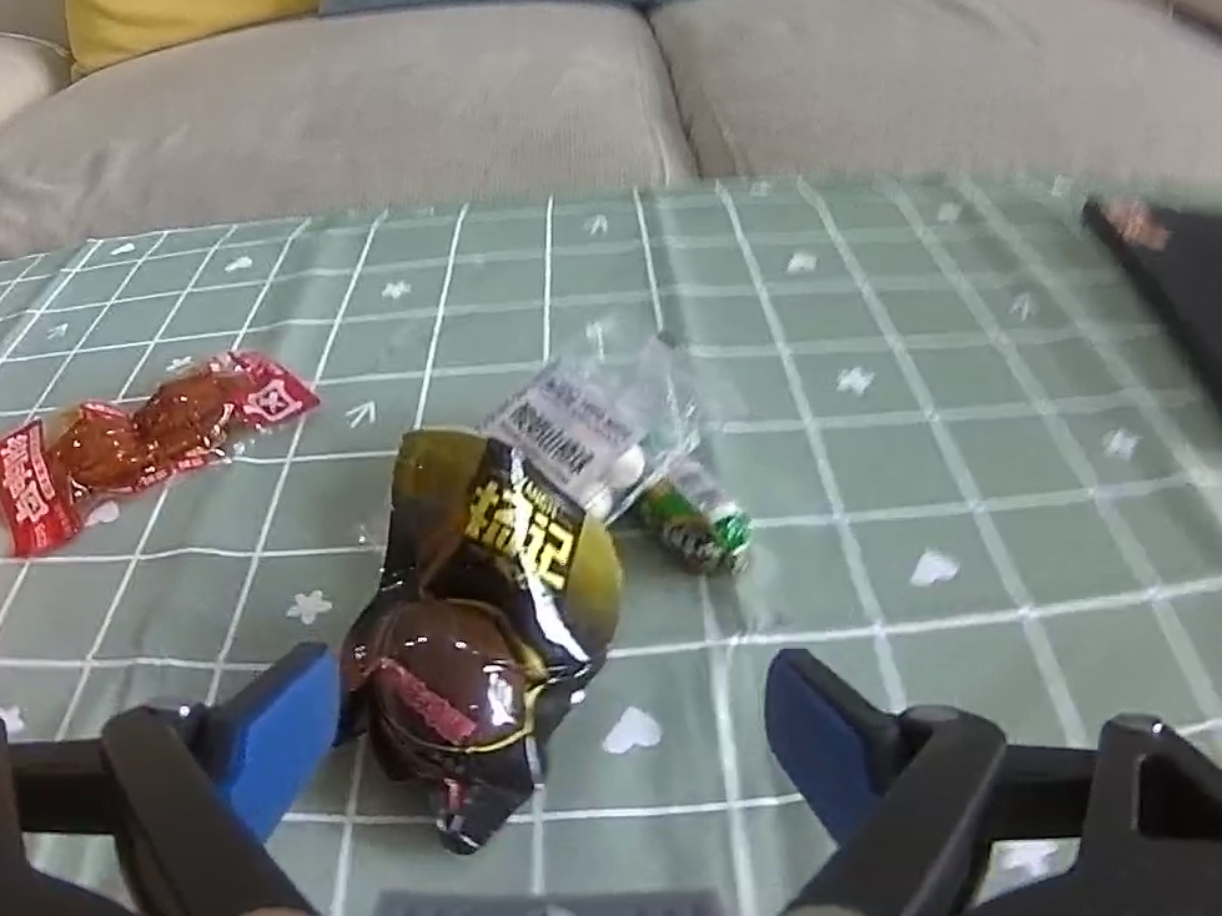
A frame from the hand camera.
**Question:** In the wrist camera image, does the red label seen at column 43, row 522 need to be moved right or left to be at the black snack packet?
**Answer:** Right

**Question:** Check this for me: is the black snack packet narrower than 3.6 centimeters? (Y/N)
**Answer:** N

